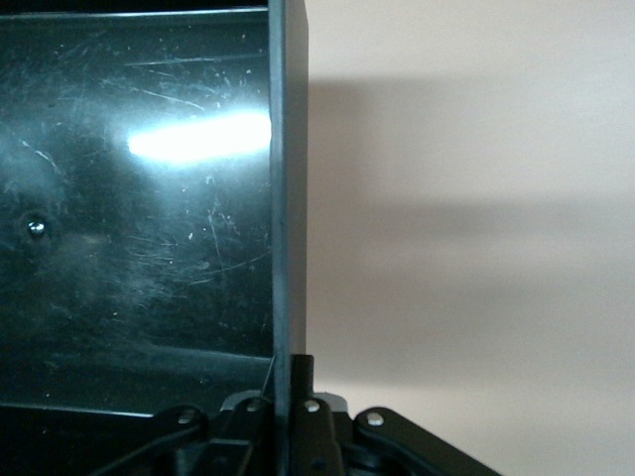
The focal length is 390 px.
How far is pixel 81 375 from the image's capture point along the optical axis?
0.234m

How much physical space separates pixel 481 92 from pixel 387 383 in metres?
0.265

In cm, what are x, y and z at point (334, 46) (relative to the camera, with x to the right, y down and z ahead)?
(1.2, -15.3, 30.2)

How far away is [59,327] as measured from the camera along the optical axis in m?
0.233

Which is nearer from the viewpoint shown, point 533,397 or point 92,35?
point 92,35

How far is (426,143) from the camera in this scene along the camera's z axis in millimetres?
310

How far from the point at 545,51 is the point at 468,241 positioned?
0.155 m

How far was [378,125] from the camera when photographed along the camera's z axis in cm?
31.1

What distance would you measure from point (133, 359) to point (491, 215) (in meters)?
0.286

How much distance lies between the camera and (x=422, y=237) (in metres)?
0.327

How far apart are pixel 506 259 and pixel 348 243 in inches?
5.28

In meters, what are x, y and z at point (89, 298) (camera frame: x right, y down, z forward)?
(-0.138, 0.036, 0.228)

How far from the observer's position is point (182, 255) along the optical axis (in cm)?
22.0

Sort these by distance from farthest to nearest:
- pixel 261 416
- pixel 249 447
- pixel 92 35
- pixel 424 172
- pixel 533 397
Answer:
pixel 533 397, pixel 424 172, pixel 92 35, pixel 261 416, pixel 249 447

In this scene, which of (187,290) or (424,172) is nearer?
(187,290)

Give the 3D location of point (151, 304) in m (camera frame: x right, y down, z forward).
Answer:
(-0.100, 0.039, 0.227)

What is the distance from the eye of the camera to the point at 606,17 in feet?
0.912

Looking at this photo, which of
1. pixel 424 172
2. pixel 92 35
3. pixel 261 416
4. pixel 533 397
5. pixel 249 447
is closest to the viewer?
pixel 249 447

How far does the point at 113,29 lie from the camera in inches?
7.76

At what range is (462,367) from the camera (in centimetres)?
34.9

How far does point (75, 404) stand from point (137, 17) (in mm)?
221

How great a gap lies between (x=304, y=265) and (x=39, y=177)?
165 mm

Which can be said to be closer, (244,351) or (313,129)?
(244,351)
